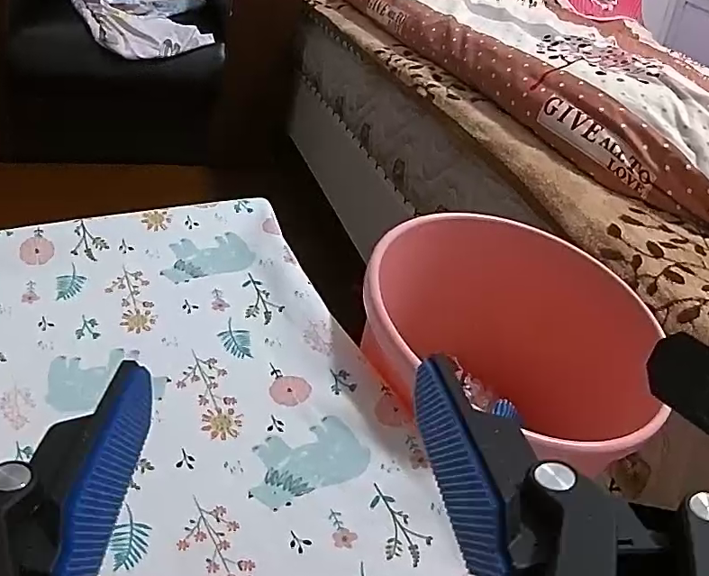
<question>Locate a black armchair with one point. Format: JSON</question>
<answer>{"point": [128, 2]}</answer>
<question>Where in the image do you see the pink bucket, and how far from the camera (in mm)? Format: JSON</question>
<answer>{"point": [524, 326], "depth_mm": 457}</answer>
